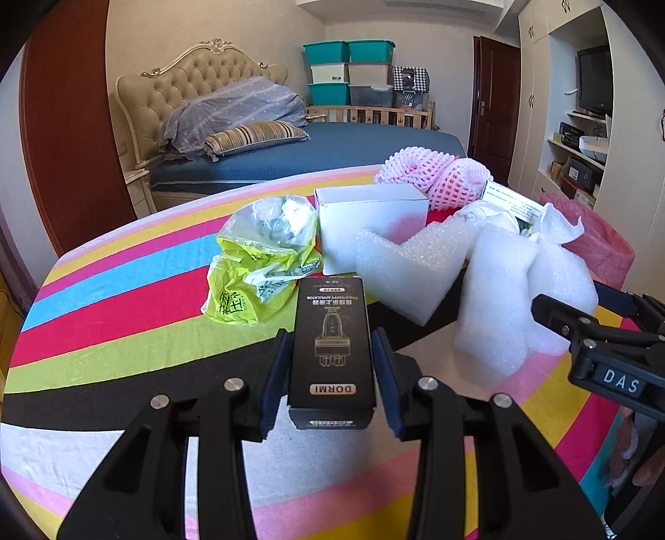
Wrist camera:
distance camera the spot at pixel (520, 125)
approx. 182.1 cm
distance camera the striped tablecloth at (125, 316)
approx. 18.4 cm
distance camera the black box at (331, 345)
approx. 11.6 cm
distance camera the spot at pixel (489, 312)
approx. 14.4 cm
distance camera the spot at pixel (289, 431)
approx. 12.2 cm
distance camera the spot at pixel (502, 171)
approx. 298.2 cm
